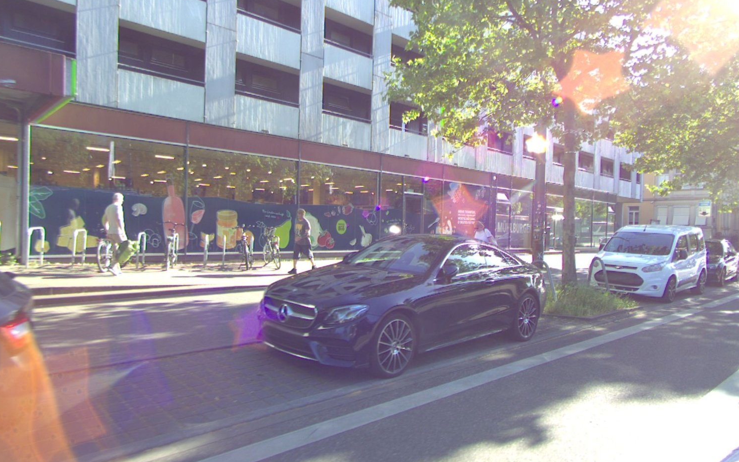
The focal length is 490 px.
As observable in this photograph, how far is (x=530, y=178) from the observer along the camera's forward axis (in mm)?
27387

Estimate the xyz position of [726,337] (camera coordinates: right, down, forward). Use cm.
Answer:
(529, 153, 791)

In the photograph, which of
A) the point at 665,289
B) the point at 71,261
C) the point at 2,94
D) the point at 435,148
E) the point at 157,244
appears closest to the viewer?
the point at 2,94

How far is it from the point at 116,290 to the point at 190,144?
19.2 feet

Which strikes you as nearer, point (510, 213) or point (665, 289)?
point (665, 289)

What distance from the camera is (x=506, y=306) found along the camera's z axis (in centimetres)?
675

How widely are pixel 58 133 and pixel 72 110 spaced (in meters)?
1.03

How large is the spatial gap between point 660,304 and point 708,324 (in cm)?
239

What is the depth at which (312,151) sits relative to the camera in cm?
1677

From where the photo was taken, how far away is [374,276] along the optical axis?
18.1 feet

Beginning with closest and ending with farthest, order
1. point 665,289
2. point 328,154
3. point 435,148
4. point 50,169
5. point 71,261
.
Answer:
1. point 71,261
2. point 665,289
3. point 328,154
4. point 50,169
5. point 435,148

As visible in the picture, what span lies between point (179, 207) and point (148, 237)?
1.22 meters

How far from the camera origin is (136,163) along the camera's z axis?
17977mm

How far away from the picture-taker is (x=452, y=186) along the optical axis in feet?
73.7

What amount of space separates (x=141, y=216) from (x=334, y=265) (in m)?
8.58

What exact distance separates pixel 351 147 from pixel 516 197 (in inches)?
547

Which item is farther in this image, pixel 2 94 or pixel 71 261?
pixel 71 261

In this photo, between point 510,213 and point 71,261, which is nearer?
point 71,261

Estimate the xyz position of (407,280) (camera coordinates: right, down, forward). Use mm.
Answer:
(404, 522, 5482)

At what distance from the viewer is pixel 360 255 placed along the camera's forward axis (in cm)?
695

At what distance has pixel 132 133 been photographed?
12447 millimetres

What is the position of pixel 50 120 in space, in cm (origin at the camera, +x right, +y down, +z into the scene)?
(-759, -253, 1108)

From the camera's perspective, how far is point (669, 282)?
39.8 ft
